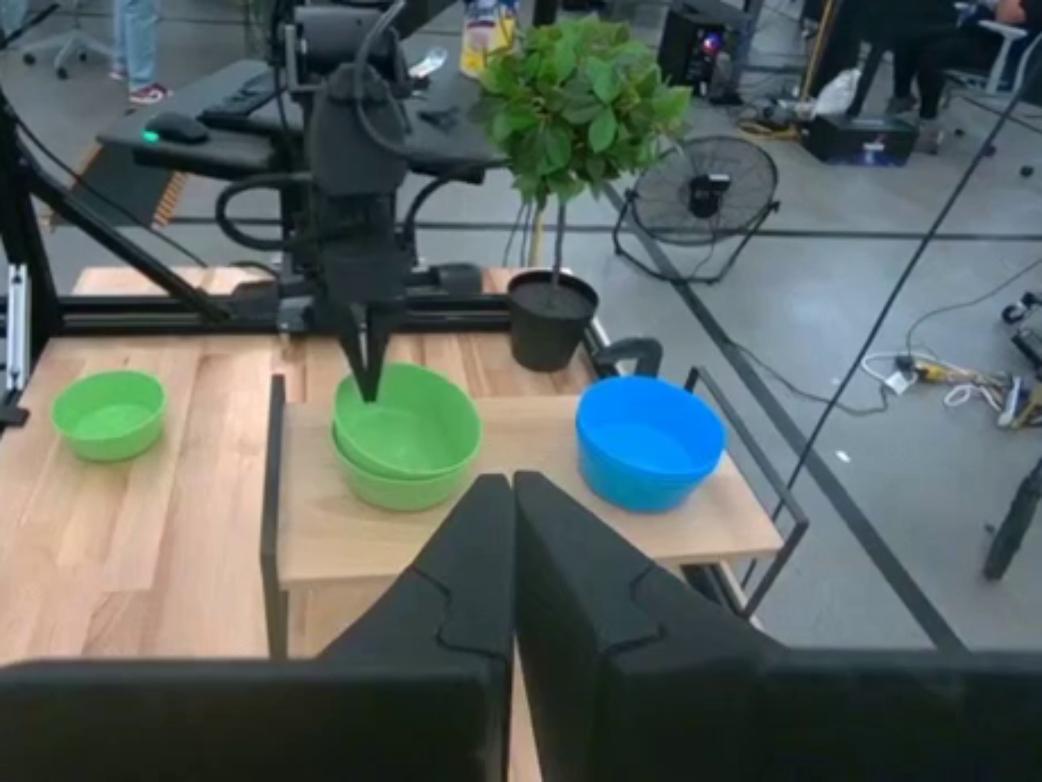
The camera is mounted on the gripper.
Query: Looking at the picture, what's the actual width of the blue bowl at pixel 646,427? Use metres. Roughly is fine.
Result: roughly 0.12 m
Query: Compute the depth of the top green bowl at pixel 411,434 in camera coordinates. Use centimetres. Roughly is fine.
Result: roughly 62 cm
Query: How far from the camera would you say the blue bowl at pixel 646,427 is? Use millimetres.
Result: roughly 631 mm
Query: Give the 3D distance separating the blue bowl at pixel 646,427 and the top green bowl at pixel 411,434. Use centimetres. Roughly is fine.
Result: roughly 20 cm
